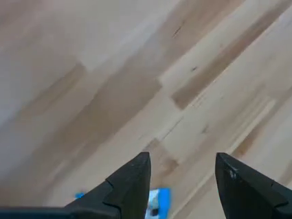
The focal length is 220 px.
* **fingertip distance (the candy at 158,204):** 0.141 m
